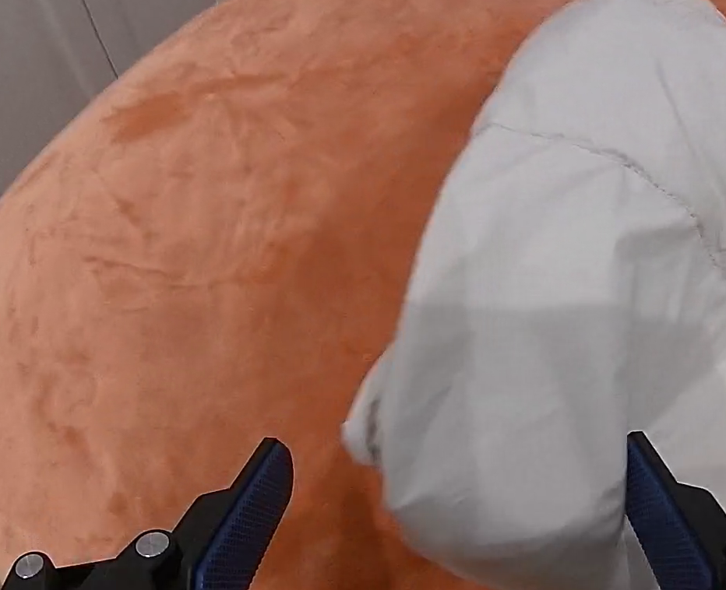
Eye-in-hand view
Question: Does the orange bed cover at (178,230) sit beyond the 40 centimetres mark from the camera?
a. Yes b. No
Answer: b.

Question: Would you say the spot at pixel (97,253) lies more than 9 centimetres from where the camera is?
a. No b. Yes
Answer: b.

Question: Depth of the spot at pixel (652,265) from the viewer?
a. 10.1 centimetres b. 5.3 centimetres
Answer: a.

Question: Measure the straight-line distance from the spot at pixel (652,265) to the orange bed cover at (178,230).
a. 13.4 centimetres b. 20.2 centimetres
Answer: b.

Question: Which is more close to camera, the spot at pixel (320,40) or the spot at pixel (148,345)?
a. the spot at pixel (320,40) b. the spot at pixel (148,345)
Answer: b.

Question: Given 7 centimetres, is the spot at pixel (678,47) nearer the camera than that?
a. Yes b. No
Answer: b.

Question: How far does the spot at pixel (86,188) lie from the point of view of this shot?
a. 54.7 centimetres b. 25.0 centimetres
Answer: b.

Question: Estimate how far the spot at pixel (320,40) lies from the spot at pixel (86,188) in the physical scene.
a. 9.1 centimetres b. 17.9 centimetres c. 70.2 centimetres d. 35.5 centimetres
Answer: b.

